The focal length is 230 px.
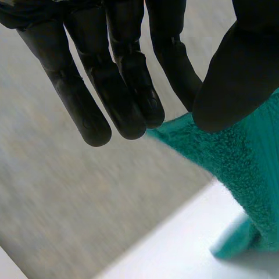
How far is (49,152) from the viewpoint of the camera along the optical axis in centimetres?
64.0

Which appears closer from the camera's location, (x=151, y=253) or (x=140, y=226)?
(x=151, y=253)

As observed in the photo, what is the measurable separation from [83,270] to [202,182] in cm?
42.5

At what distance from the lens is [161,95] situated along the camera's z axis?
689 mm

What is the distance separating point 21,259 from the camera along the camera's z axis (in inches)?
24.38

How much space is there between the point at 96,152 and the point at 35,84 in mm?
250

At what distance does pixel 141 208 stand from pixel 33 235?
298mm

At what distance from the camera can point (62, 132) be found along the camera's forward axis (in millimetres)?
646

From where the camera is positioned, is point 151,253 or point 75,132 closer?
point 151,253

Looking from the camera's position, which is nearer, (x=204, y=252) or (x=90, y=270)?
(x=204, y=252)

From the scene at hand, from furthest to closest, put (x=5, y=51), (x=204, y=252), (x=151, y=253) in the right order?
(x=5, y=51) > (x=151, y=253) > (x=204, y=252)

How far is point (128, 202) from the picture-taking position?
2.178 feet

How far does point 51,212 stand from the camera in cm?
63.5

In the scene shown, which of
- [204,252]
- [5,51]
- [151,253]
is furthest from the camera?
[5,51]

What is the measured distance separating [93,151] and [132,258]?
0.31 m

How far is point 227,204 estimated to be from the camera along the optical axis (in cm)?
51.7

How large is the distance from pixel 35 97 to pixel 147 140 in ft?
1.08

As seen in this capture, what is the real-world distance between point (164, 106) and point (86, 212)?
15.02 inches

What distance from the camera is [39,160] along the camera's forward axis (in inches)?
25.02

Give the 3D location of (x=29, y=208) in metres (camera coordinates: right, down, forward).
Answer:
(-0.293, 0.184, 0.628)

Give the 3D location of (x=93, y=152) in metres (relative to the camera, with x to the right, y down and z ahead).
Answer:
(-0.128, 0.035, 0.656)

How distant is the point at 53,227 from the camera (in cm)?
63.4

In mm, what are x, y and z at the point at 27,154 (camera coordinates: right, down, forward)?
(-300, 40, 632)
